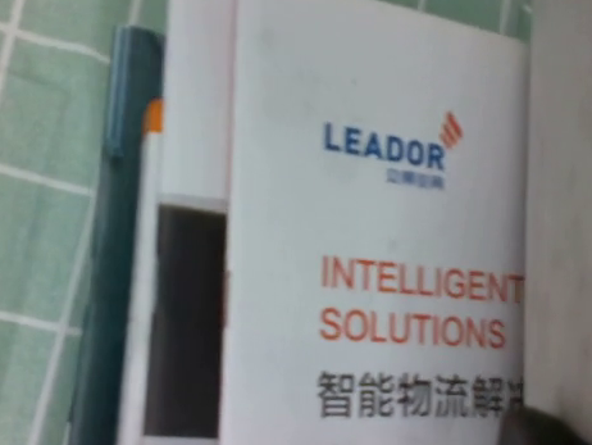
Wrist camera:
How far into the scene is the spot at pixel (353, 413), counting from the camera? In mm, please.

177 millimetres

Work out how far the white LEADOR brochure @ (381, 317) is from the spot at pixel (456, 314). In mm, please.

20 millimetres

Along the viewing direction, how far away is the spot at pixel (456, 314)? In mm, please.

190 millimetres

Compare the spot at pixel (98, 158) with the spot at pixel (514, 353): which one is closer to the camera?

the spot at pixel (514, 353)

